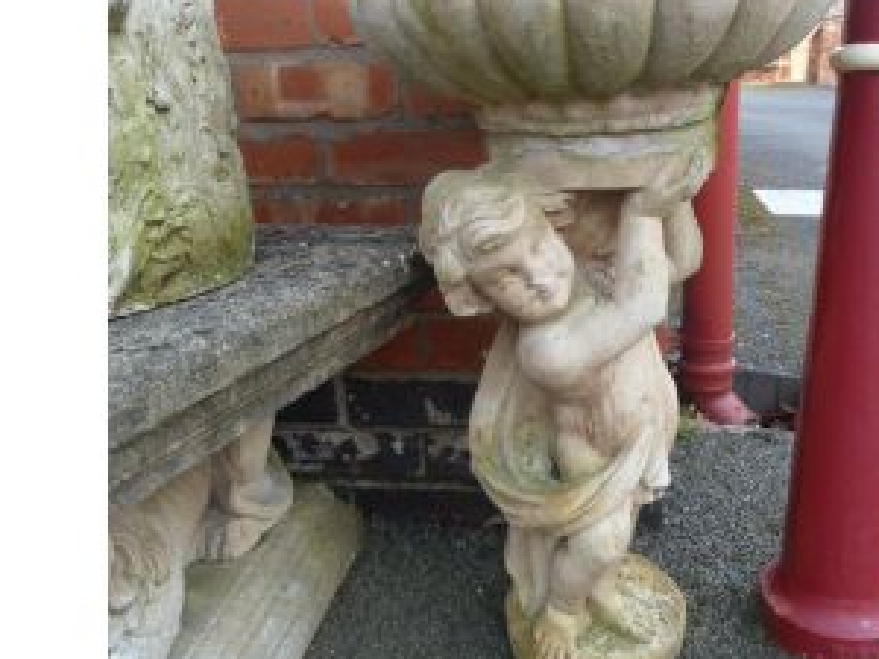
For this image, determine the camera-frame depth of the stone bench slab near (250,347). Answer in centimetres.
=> 88.3
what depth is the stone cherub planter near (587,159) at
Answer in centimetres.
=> 95.1
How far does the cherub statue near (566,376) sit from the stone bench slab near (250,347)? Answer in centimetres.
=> 30.6
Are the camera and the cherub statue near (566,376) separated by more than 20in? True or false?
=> true
